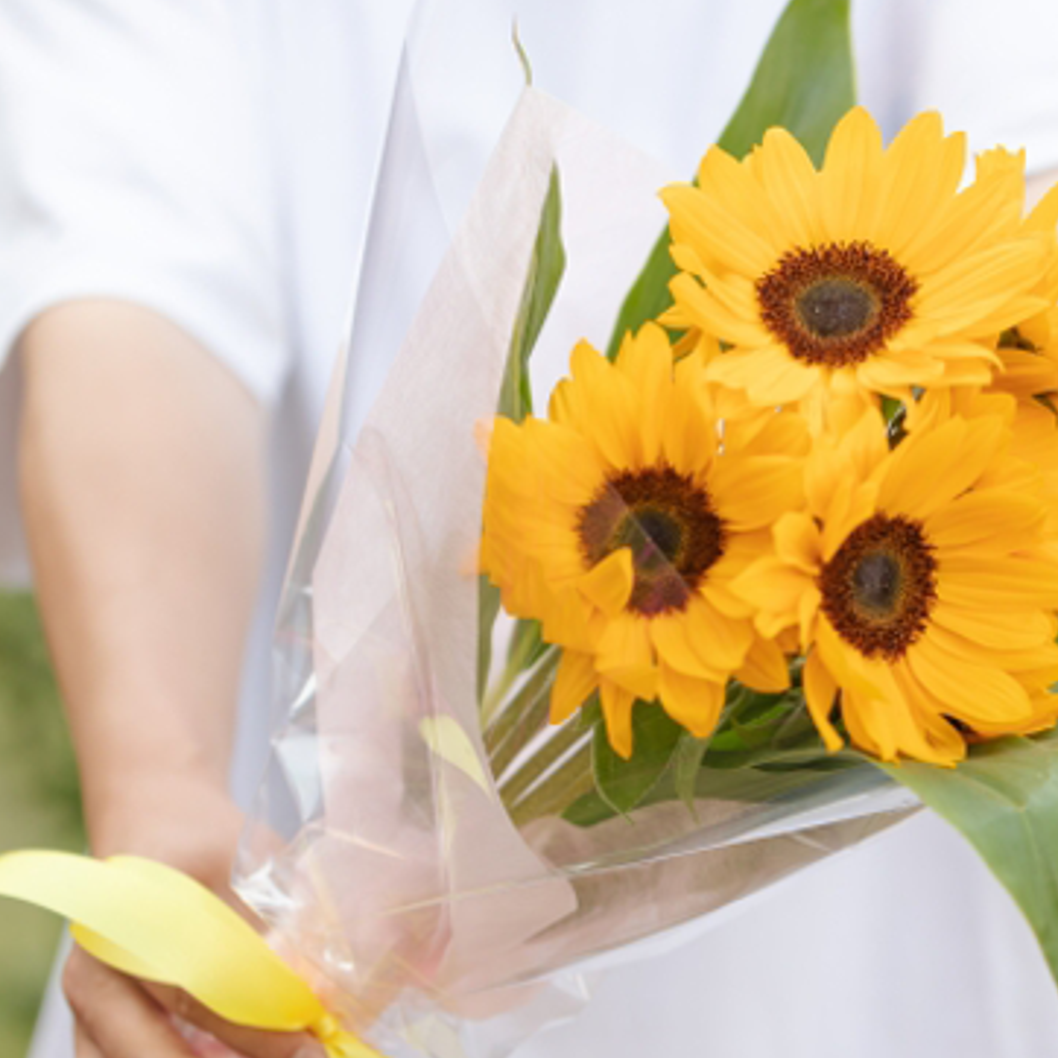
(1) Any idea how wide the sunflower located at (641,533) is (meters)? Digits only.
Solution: 0.105
